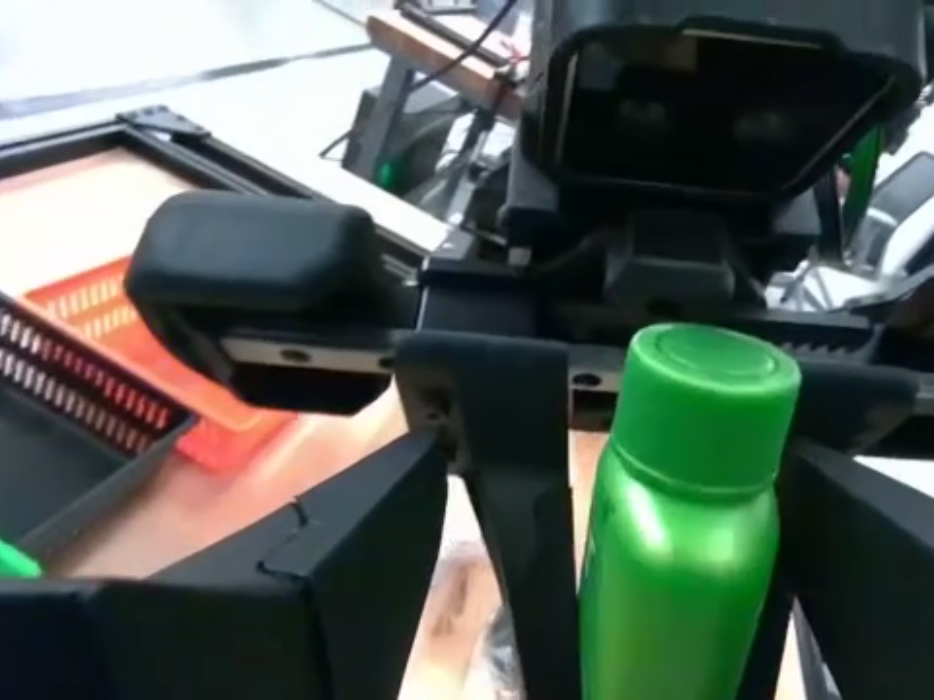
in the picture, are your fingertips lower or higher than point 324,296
lower
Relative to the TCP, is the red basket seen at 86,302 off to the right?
no
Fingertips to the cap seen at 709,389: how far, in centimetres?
approx. 4 centimetres
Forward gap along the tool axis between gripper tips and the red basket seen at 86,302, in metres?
approx. 0.29 metres
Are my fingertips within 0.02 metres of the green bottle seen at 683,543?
no
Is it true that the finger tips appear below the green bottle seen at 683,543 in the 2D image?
no
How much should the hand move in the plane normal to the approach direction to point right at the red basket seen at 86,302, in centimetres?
31 centimetres to the left, 5 centimetres down
